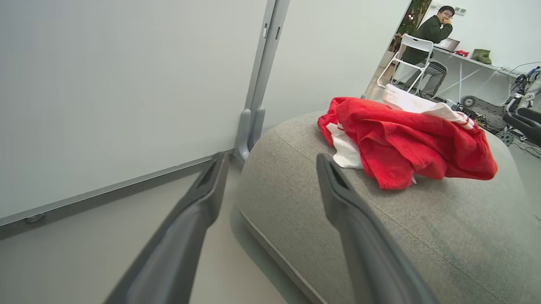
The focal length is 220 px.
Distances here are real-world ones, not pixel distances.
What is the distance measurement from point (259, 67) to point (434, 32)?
3275 millimetres

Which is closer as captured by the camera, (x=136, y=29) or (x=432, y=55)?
(x=136, y=29)

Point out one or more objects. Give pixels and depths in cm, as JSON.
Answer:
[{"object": "white chair", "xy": [419, 43], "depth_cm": 266.0}]

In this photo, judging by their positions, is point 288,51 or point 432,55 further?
point 432,55

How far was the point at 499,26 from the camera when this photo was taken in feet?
8.898

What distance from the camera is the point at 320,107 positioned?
1126 mm

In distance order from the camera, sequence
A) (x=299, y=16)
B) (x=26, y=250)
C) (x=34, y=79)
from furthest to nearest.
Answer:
(x=299, y=16)
(x=26, y=250)
(x=34, y=79)

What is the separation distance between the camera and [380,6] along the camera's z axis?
977 millimetres

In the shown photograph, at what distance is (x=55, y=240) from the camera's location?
0.463 meters

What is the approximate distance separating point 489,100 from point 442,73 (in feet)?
2.548

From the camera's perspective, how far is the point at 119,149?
1.654ft

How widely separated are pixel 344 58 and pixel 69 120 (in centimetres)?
102.5

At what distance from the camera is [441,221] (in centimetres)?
32.9

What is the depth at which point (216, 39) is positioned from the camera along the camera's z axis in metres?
0.526

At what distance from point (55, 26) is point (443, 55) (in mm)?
4307

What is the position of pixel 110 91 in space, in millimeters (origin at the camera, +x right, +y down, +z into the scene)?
(-318, -122, 423)

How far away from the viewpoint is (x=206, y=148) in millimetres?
713

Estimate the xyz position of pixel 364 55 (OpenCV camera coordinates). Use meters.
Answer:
(0.489, -0.504, 1.137)
